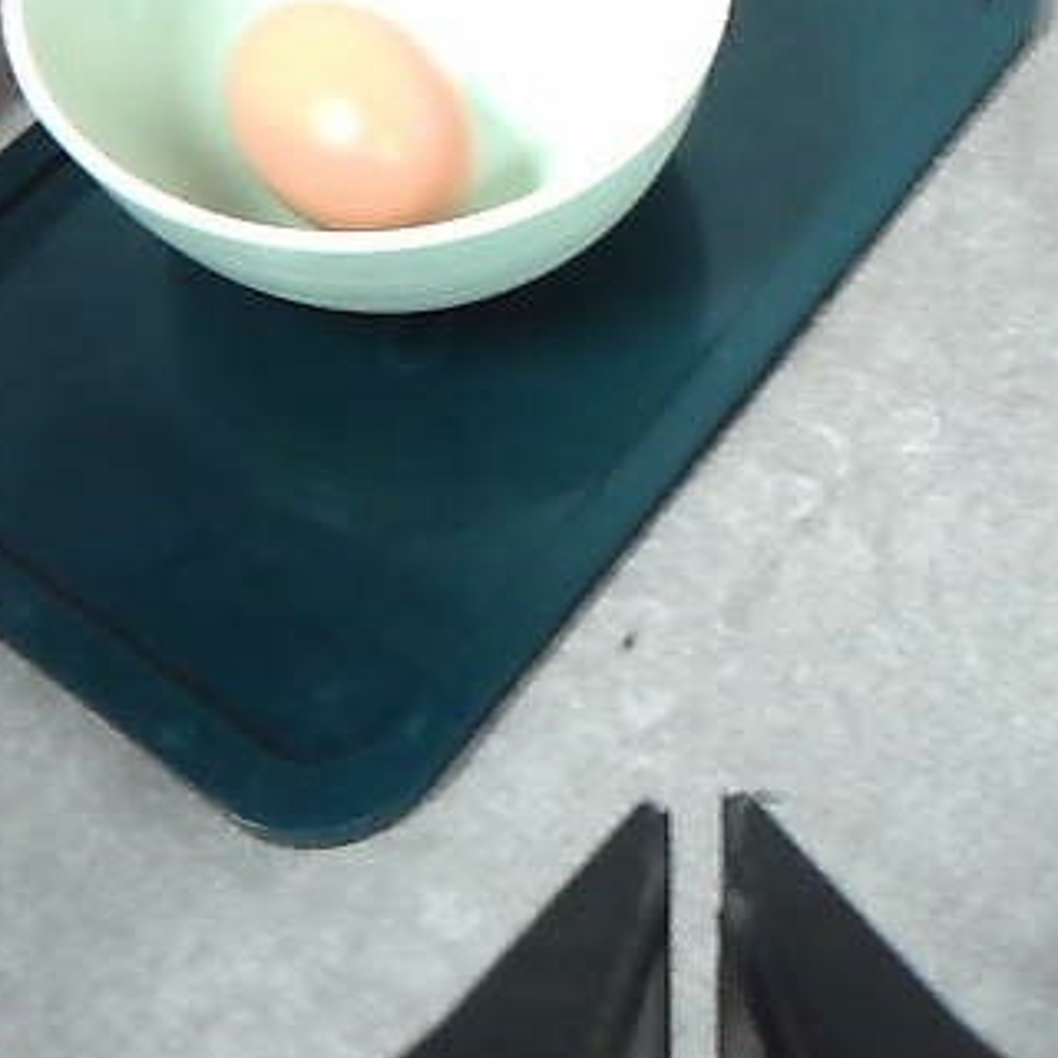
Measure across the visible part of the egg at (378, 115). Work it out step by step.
Actual size ≈ 4.4 cm
Edge pixels: (229, 115), (464, 115)
Apparent size = 464 - 229 = 235 px
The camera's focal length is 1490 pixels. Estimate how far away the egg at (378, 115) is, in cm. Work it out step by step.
Distance from the camera = focal length × actual size / apparent size = 1490 × 4.4 / 235 = 27.9 cm
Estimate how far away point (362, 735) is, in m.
0.275
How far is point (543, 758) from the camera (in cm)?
27.7
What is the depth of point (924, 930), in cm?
26.5
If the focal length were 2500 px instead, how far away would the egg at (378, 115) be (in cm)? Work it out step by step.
Distance from the camera = focal length × actual size / apparent size = 2500 × 4.4 / 235 = 46.8 cm
